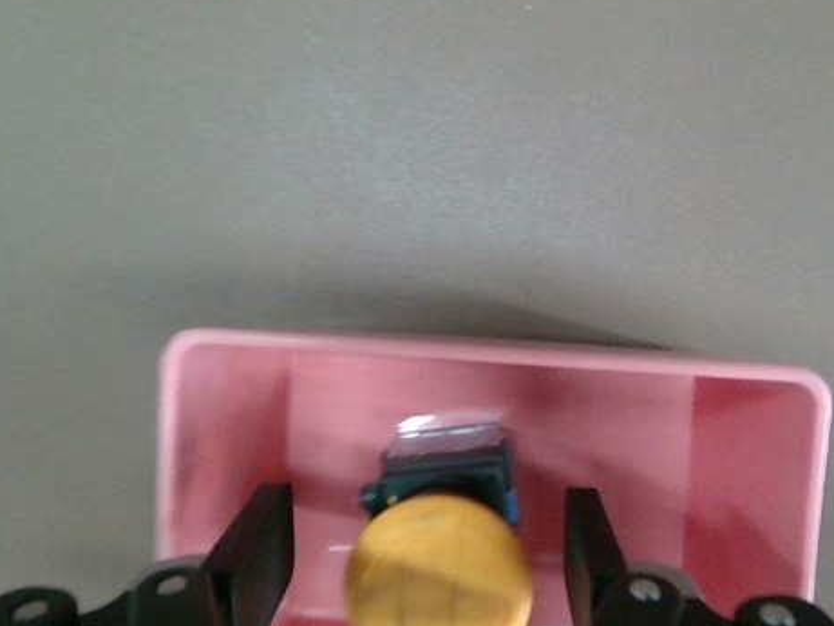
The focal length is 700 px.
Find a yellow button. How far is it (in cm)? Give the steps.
Location: (440, 585)
Endpoints: (346, 590), (532, 590)
Apparent span = 532 - 346 = 186 px
Physical span ≈ 3.8 cm
Depth = focal length · physical span / apparent span = 700 · 3.8 / 186 = 14.3 cm
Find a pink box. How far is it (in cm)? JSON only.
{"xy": [704, 453], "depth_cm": 20.9}
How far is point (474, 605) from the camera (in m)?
0.14
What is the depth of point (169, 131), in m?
0.22
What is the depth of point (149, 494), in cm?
22.2
